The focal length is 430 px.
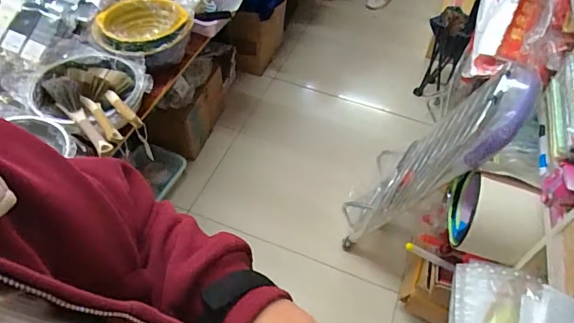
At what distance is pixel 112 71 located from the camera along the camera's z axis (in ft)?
4.208

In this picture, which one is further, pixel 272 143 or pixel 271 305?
pixel 272 143

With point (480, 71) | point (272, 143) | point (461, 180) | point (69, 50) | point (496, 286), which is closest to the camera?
point (496, 286)

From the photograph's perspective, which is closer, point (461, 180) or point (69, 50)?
point (461, 180)

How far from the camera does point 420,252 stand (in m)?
1.232

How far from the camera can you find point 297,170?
1799mm

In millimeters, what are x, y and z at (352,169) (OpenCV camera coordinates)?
(258, 27, 1704)

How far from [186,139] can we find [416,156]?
0.941 meters

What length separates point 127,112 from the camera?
107.9cm

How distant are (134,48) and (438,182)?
954 millimetres

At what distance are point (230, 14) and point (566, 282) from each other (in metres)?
1.225

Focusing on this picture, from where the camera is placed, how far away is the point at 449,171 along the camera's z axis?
103.3cm

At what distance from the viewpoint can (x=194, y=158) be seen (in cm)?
186.8

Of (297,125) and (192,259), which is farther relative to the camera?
(297,125)

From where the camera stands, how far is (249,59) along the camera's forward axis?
2.104 m

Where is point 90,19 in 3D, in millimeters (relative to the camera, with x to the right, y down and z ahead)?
(-660, -478, 1433)

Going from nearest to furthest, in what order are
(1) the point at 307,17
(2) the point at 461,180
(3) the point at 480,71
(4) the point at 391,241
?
(2) the point at 461,180, (3) the point at 480,71, (4) the point at 391,241, (1) the point at 307,17

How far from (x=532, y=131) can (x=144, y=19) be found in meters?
1.248

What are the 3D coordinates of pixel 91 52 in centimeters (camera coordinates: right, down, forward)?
(-60.8, -34.1, 133.8)

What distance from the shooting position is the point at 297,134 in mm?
1863

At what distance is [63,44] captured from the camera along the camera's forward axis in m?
1.335

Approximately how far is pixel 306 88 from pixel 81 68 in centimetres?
110.6

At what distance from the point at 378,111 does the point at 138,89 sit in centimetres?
118.3
